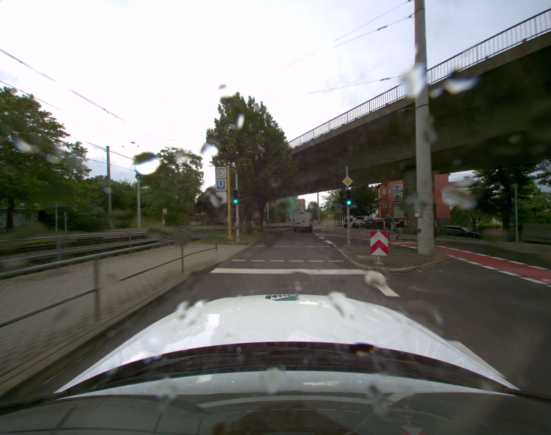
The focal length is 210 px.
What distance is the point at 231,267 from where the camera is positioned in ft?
21.5

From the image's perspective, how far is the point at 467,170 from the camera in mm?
21417

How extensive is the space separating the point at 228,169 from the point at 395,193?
34.5 meters

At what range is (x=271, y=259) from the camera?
7.80 m

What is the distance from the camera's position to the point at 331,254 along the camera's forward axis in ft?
27.1

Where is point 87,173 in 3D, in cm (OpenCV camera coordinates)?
(-2546, -565, 2741)

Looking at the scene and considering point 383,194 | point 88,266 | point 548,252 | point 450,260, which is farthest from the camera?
point 383,194

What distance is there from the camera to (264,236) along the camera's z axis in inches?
599

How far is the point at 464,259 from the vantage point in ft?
26.2

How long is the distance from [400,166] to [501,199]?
47.2 feet

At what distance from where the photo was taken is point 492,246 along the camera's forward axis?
38.6ft

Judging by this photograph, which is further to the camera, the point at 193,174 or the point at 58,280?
the point at 193,174

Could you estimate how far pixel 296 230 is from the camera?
23.1 meters

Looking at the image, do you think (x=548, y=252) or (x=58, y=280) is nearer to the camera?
(x=58, y=280)

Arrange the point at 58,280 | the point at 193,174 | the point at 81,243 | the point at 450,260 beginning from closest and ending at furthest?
the point at 58,280
the point at 450,260
the point at 81,243
the point at 193,174

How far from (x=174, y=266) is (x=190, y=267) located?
459 mm

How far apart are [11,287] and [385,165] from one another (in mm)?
23623

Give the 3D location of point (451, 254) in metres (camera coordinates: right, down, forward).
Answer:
(7.60, 1.66, 9.11)

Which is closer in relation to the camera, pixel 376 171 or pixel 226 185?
pixel 226 185

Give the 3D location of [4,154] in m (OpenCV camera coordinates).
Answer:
(-24.50, -5.45, 18.36)

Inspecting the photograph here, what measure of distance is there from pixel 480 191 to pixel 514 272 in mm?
24989

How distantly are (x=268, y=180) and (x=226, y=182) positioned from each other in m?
3.72

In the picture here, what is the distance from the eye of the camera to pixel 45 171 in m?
21.8
